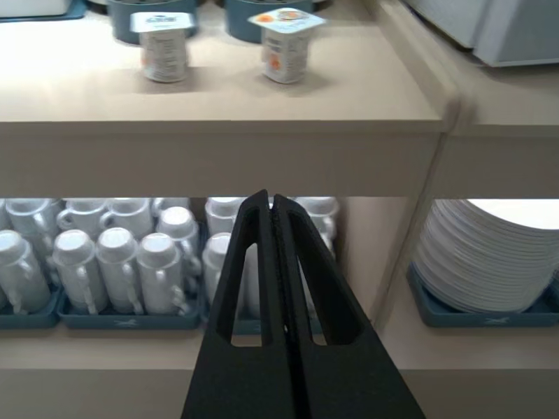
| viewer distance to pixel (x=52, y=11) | 65.1 cm |
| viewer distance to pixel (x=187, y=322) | 83.6 cm |
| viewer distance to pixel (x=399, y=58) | 59.1 cm |
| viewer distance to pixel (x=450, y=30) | 61.6 cm |
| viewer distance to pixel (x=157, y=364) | 79.3 cm |
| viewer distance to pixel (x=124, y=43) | 59.8 cm |
